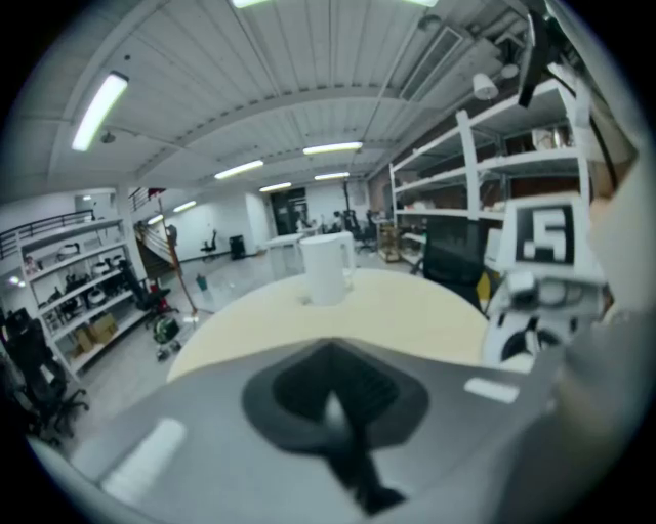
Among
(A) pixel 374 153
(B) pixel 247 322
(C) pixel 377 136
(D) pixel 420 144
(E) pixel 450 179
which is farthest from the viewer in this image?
(A) pixel 374 153

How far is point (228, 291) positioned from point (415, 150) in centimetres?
398.9

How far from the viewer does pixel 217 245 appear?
4526 mm

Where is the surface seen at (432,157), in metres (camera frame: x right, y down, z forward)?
(1.526, -1.569, 1.787)

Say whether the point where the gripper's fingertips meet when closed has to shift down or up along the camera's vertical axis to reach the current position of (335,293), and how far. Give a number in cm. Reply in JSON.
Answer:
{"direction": "down", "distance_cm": 6.0}

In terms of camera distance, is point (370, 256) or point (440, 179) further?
point (370, 256)

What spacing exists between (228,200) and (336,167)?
375.4 centimetres

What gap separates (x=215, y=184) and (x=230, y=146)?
196.9cm

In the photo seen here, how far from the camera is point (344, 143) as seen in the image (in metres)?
2.650

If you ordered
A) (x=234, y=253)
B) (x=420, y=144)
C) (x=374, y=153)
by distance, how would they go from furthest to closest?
(x=234, y=253)
(x=374, y=153)
(x=420, y=144)

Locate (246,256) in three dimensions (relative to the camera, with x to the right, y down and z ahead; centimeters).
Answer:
(-278.0, -19.5, 483.1)

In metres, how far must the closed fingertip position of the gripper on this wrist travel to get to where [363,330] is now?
0.347

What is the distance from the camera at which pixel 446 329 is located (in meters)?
0.345

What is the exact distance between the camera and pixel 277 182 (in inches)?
182.19

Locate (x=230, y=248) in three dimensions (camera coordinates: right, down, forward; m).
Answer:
(-3.311, -0.468, 4.641)

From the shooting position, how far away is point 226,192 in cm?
422.8

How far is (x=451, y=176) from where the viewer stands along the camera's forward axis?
1.292m

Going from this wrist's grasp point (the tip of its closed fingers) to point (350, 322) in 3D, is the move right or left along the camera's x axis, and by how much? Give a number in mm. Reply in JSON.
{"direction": "right", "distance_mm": 56}

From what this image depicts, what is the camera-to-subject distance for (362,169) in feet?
15.686

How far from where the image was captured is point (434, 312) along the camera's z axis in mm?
422

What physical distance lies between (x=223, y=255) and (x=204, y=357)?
538.2 cm

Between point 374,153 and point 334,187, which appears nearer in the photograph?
point 374,153

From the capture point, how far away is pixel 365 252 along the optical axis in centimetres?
407.3

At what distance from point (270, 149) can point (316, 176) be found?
198.7 cm

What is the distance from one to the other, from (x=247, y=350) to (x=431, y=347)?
1.580ft

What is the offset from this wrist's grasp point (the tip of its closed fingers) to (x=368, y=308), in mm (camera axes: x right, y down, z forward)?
(127, 107, 402)

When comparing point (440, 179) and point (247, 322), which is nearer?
point (247, 322)
